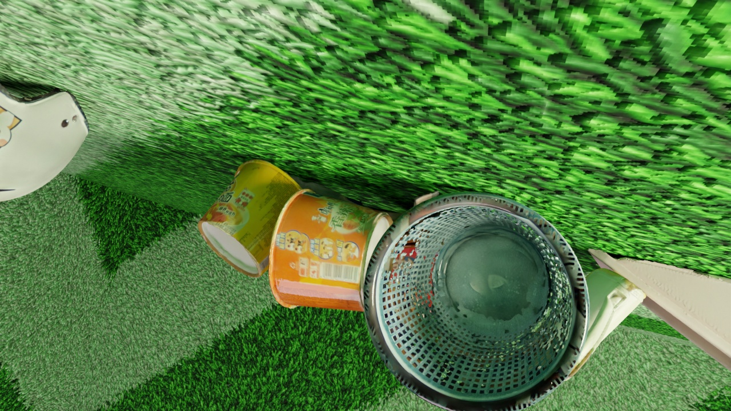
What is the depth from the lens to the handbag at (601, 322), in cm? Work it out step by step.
Opposite edges: (643, 292), (563, 380)
Physical size parallel to the image plane ≈ 13.9 cm
Size in pixels = √((643 − 563)² + (380 − 292)²) = 119 px
Focal length ≈ 520 px
Depth = focal length × physical size ÷ size in pixels = 520 × 13.9 ÷ 119 = 60.7 cm
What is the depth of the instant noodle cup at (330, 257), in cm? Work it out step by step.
Opposite edges: (324, 196), (291, 307)
Physical size parallel to the image plane ≈ 14.2 cm
Size in pixels = √((324 − 291)² + (307 − 196)²) = 116 px
Depth = focal length × physical size ÷ size in pixels = 520 × 14.2 ÷ 116 = 63.7 cm
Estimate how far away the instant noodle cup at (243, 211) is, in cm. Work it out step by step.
Opposite edges: (287, 173), (223, 259)
Physical size parallel to the image plane ≈ 14.5 cm
Size in pixels = √((287 − 223)² + (259 − 173)²) = 107 px
Depth = focal length × physical size ÷ size in pixels = 520 × 14.5 ÷ 107 = 70.5 cm
